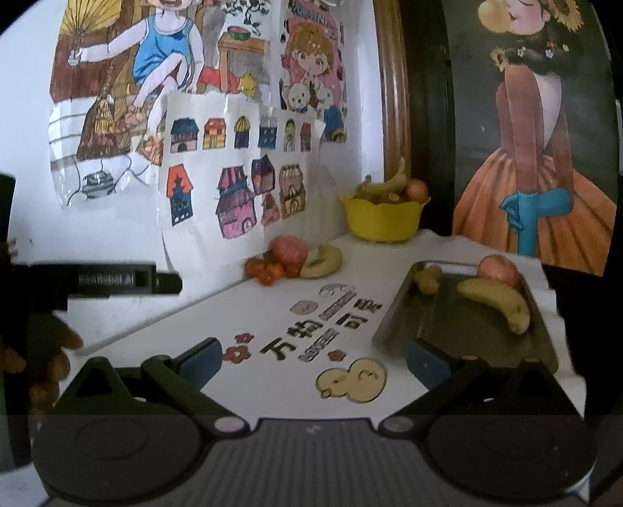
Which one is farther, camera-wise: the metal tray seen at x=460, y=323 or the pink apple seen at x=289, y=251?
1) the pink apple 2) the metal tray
1

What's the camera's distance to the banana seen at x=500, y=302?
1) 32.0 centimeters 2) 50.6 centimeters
1

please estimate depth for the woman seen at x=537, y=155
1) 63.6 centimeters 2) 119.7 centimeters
1

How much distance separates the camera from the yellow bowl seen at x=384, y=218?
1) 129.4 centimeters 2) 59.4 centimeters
2

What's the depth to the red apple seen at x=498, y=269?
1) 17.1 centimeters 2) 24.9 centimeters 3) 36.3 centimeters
3

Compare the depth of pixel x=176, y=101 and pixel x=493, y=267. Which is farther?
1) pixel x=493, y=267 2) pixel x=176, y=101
1

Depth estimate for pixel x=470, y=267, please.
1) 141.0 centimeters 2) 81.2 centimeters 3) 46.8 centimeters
3

